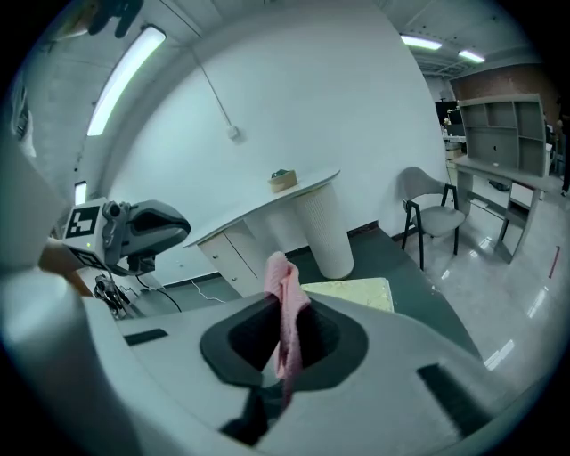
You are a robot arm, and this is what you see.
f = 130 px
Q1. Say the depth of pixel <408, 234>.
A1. Maybe 1.281 meters.

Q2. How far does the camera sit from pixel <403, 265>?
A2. Close to 0.764 meters.

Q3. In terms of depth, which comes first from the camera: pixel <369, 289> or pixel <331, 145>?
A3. Pixel <369, 289>, I think.

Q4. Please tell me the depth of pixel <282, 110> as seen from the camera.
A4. About 0.892 meters.

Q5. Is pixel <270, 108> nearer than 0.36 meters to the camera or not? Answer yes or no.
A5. No.

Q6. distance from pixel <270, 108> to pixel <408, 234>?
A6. 1.957 meters

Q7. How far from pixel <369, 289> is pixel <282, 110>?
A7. That's roughly 1.284 meters.

